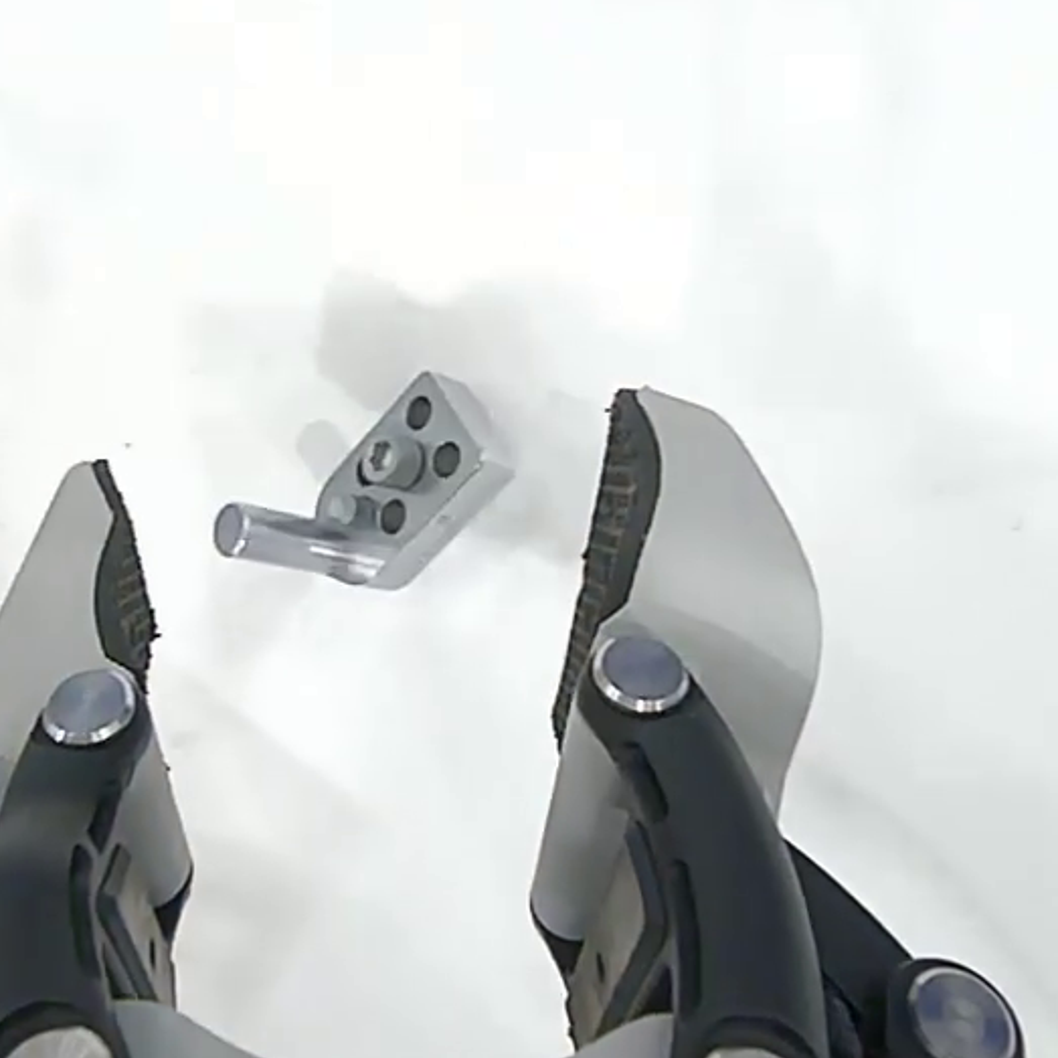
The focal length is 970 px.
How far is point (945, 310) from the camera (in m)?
0.154
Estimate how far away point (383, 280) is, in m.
0.181
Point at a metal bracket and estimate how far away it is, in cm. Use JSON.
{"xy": [417, 478], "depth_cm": 16.6}
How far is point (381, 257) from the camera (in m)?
0.180
